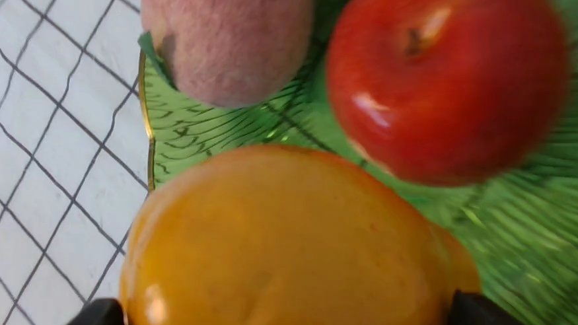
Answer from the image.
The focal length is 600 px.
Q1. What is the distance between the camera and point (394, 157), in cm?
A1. 20.3 centimeters

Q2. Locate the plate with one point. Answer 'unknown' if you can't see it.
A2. (557, 233)

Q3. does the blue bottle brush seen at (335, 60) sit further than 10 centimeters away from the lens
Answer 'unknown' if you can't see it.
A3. unknown

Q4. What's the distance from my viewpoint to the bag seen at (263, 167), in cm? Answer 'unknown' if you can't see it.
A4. unknown

